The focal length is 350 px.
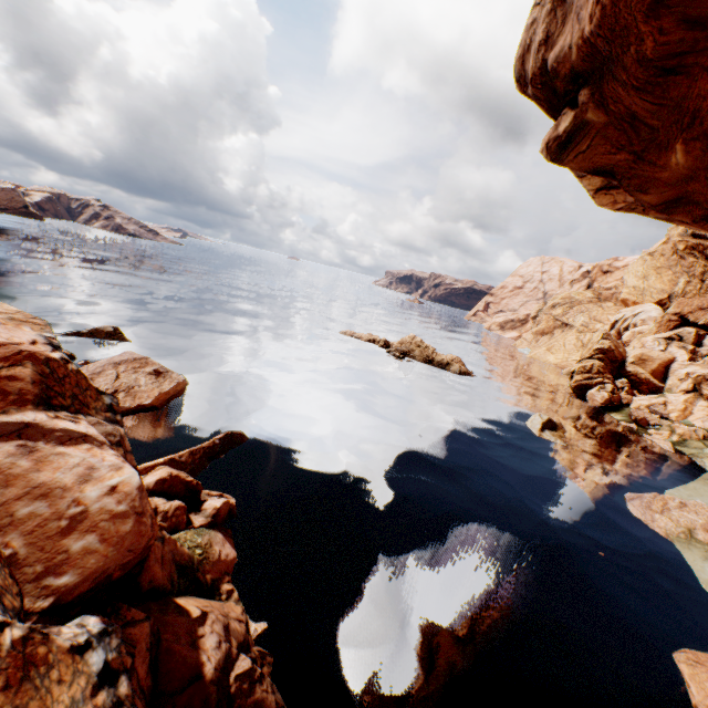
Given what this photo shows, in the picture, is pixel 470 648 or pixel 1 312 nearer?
pixel 1 312

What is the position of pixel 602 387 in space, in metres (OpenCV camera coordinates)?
(27.67, 3.76, 39.44)

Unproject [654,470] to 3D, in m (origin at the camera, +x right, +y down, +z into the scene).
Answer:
(21.26, 8.26, 25.06)

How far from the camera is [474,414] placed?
1092 inches

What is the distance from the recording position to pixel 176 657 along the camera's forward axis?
578cm

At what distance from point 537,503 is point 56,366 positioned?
62.4ft

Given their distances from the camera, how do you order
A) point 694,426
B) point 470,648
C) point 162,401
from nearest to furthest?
point 470,648, point 162,401, point 694,426

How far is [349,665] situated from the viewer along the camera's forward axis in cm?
827

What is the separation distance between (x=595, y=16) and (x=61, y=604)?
2384 cm

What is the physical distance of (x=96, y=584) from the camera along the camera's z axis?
14.9 feet

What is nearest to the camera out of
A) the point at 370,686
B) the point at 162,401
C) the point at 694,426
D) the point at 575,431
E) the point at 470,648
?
the point at 370,686

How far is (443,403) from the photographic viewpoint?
93.8 feet

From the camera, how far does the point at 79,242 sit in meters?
75.2

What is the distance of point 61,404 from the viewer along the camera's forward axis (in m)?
5.67

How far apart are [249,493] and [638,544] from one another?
17.1 meters

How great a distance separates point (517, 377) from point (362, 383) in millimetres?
26533

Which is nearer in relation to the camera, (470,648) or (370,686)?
(370,686)

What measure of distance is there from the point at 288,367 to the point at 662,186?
2520 cm

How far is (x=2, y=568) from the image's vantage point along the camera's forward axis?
3.94 metres

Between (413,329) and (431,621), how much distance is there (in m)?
59.6

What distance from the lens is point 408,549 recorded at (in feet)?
40.2

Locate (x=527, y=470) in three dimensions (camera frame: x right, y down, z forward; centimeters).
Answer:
(993, 670, 2031)
